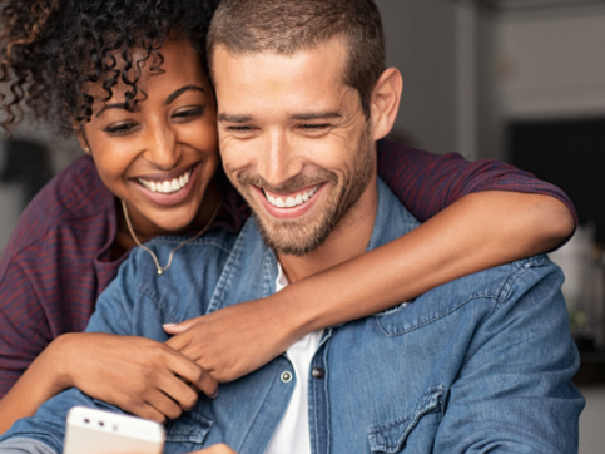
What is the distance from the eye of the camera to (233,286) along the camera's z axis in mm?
1692

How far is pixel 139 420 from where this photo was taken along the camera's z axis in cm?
101

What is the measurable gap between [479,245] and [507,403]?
0.22m

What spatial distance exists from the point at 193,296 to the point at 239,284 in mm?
67

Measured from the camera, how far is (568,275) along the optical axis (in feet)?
9.95

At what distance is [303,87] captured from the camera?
1460 mm

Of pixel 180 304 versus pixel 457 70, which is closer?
pixel 180 304

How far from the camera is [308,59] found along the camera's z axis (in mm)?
1465

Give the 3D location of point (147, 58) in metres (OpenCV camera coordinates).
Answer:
(-0.21, -0.23, 1.68)

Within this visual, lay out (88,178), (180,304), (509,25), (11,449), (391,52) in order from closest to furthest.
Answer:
(11,449), (180,304), (88,178), (391,52), (509,25)

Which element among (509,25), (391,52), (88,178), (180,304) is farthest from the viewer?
(509,25)

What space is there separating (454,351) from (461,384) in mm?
48

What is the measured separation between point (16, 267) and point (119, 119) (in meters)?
0.32

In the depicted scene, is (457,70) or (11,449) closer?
(11,449)

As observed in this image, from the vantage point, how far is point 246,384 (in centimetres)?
154

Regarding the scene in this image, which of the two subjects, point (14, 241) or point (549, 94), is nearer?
point (14, 241)

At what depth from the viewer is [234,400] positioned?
1.53 m

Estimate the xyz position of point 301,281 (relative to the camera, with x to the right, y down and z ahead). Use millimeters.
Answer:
(-2, 67, 1522)

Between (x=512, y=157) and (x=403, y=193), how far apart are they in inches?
276

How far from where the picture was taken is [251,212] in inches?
70.9

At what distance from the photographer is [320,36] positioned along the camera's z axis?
148 centimetres

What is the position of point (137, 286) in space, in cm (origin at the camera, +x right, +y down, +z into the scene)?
(-22, 8, 167)

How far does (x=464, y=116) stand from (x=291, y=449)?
6757 millimetres
